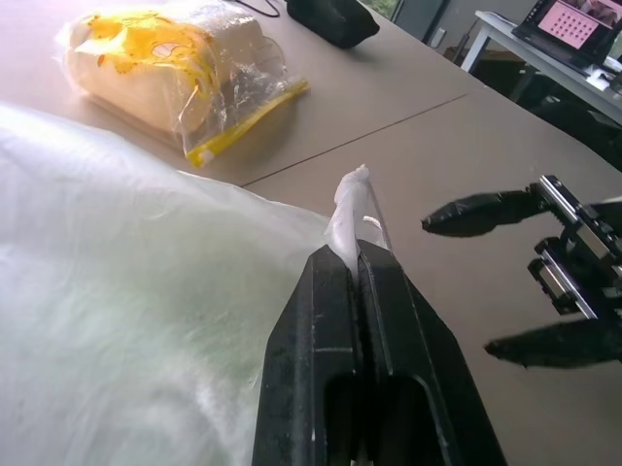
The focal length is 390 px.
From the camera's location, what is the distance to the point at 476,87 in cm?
64.4

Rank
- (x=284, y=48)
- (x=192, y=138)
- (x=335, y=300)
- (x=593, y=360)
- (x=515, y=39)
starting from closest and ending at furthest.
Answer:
(x=335, y=300) → (x=593, y=360) → (x=192, y=138) → (x=284, y=48) → (x=515, y=39)

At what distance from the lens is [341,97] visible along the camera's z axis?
1.400 ft

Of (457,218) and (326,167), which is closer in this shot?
(457,218)

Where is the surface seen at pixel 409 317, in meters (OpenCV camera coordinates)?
(0.017, 0.014, 0.065)

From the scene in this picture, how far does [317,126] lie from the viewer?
368 mm

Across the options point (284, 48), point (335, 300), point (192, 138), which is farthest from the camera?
point (284, 48)

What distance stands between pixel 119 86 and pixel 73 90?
0.053 metres

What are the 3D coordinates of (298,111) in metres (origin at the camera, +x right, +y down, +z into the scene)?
(-0.013, -0.122, 0.376)

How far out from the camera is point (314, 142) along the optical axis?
1.141 ft

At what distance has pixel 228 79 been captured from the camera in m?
0.312

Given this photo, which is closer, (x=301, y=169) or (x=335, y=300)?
(x=335, y=300)

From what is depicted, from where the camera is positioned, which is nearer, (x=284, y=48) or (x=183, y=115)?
(x=183, y=115)

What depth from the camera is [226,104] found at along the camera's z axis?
299mm

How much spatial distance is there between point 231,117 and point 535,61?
1.214 m

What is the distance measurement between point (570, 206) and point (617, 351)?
7.4 centimetres

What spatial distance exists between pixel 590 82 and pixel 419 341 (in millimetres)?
1351

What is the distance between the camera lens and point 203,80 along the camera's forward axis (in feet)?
0.894

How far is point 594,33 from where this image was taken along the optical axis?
1138mm

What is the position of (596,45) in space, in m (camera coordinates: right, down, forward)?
(0.864, -0.578, 1.147)

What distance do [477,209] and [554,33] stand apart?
135.4 centimetres

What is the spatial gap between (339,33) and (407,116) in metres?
0.155

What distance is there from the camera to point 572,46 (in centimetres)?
118.4
